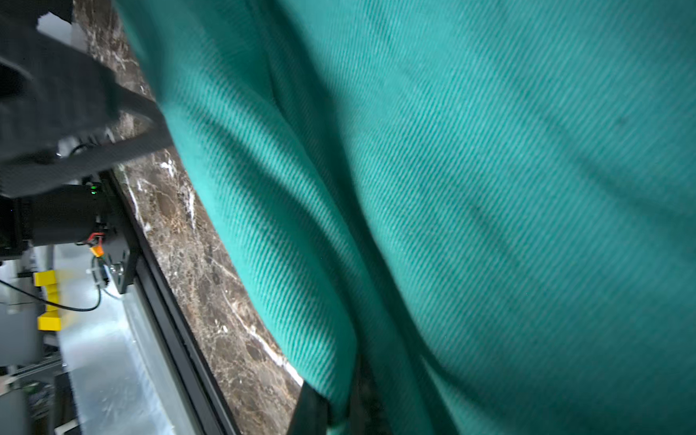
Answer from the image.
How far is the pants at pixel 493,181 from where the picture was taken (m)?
0.072 metres

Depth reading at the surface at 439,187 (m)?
0.079 metres

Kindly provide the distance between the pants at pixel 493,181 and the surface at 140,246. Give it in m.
0.318 metres

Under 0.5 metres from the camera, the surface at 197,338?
yes

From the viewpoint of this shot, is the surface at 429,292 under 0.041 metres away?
no

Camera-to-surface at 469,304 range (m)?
0.078 metres

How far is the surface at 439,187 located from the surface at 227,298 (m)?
0.159 metres

